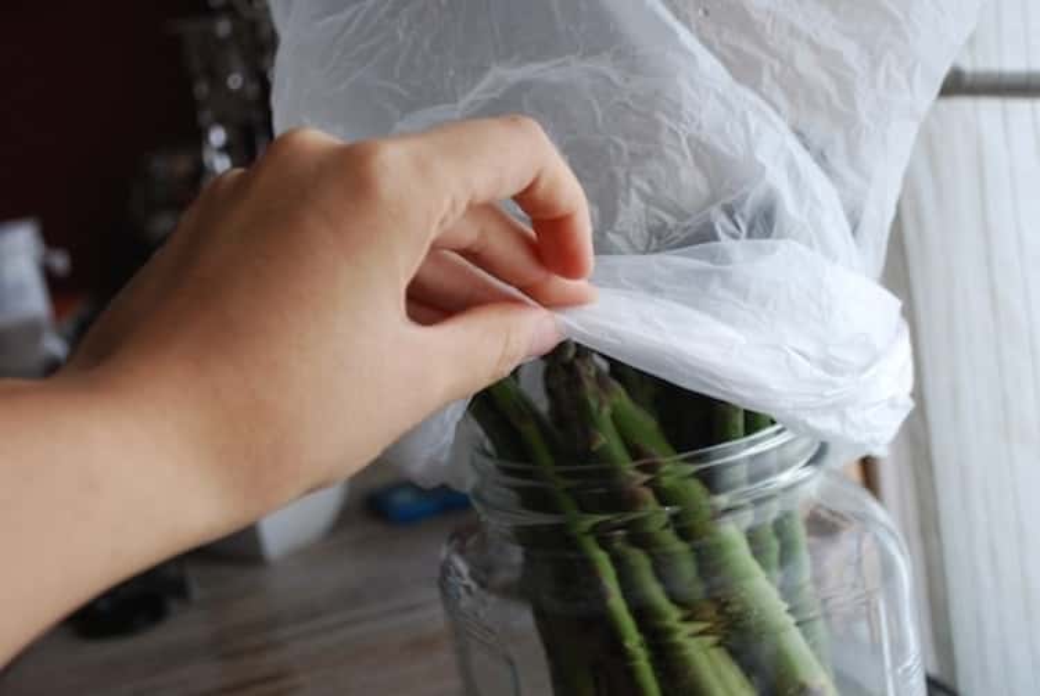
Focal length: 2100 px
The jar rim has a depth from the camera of 55.8 cm.
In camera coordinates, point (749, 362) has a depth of 53.4 cm.
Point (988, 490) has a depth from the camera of 69.0 cm.
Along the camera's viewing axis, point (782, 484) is 58.2 cm out.
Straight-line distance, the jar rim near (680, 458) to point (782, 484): 4.0 cm.
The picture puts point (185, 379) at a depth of 43.1 cm.
